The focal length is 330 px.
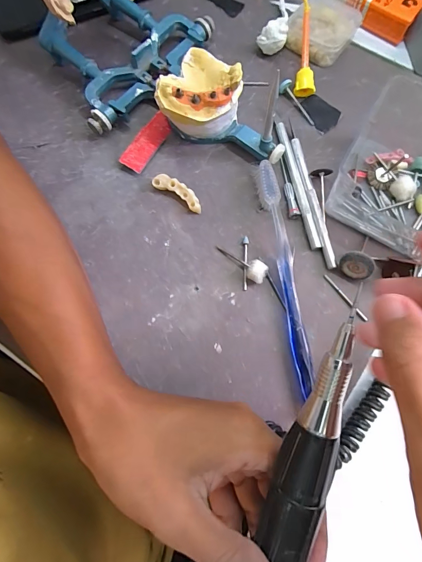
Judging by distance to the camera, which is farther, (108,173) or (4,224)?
(108,173)

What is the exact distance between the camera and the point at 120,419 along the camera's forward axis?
180 millimetres

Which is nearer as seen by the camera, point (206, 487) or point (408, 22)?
point (206, 487)

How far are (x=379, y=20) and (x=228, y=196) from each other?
23.0 cm

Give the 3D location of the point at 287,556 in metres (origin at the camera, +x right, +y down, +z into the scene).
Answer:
(0.035, 0.125, 0.156)

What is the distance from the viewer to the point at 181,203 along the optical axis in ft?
0.883

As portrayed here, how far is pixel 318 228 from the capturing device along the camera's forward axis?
25.5 cm

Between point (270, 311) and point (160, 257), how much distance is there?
0.095 meters

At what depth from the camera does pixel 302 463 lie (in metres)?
0.156

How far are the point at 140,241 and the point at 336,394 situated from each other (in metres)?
0.179

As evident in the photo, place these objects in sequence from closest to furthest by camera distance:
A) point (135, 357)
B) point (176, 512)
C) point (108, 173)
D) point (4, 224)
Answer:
point (176, 512), point (4, 224), point (135, 357), point (108, 173)

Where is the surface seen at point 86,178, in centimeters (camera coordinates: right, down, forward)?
(-10.5, -8.7, 27.8)

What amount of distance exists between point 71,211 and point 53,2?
14.5 centimetres

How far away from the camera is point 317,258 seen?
25.6 centimetres

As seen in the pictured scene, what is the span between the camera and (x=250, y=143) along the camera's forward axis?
26.3 cm

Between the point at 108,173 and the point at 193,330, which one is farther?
the point at 108,173

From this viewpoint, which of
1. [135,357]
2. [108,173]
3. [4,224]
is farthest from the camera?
[108,173]

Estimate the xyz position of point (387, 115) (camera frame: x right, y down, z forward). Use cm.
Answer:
(15.1, -14.1, 27.0)

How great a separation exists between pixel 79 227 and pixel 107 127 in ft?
0.290

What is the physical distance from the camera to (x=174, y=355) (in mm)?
243

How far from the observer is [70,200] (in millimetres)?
275

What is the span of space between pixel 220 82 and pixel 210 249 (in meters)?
0.125

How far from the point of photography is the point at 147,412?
183 mm
